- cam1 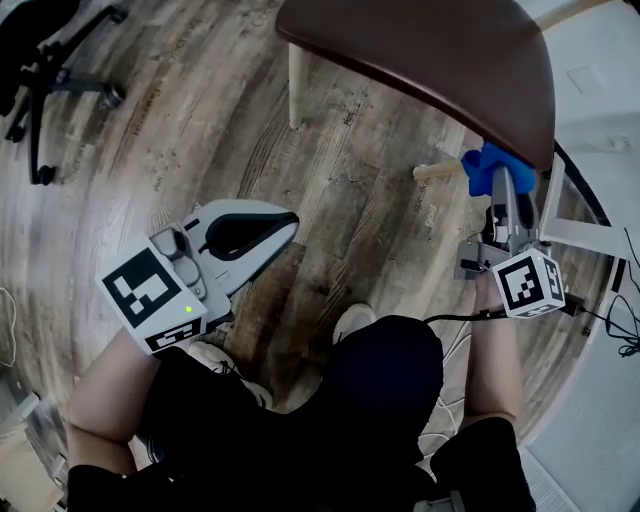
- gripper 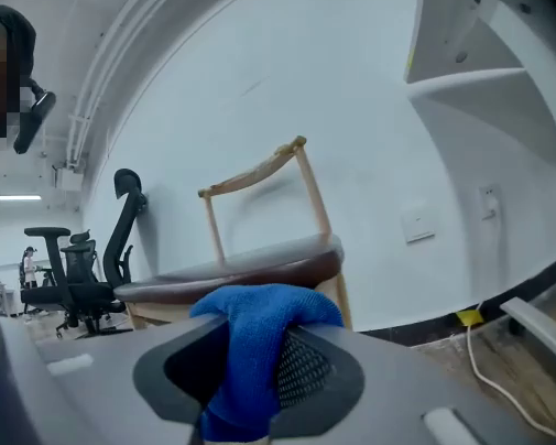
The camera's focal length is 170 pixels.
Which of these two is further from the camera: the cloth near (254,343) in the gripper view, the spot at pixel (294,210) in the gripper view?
The spot at pixel (294,210) in the gripper view.
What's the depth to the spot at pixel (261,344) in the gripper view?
7.5cm.
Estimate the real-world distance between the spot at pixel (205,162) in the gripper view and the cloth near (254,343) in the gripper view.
80.9cm.
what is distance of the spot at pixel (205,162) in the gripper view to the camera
72.4cm.
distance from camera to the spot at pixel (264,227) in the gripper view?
59.5cm.
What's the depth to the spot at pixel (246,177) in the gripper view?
54.5cm.
